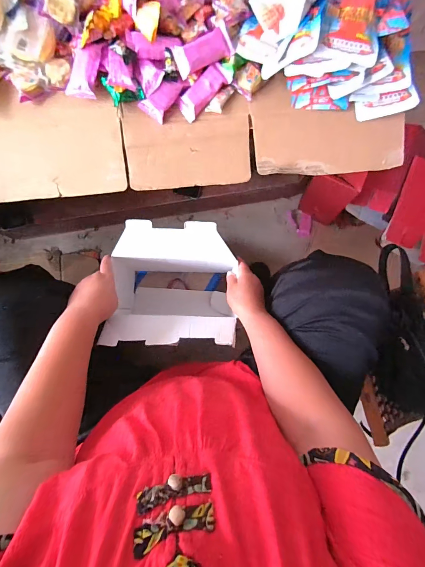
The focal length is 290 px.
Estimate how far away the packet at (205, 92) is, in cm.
48.8
